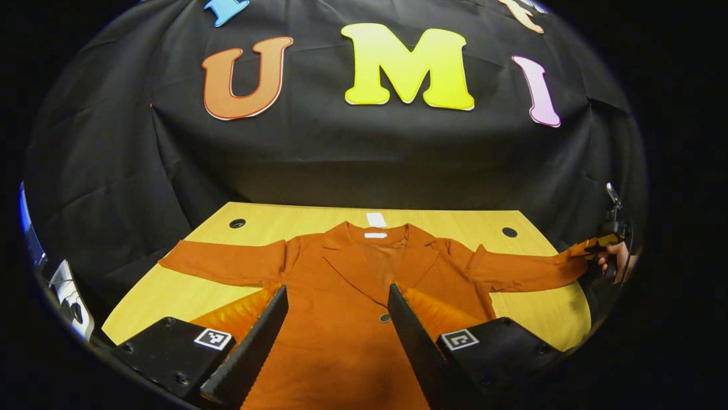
### Seen from the camera, which is farther off, the point at (382, 75) or the rust-orange buttoned jacket at (351, 317)?
The point at (382, 75).

### Seen from the camera, which is farther off, the point at (331, 123) or the pale wooden table at (199, 293)?
The point at (331, 123).

### Seen from the camera, which is farther off, the point at (340, 48) or the point at (189, 143)?
The point at (189, 143).

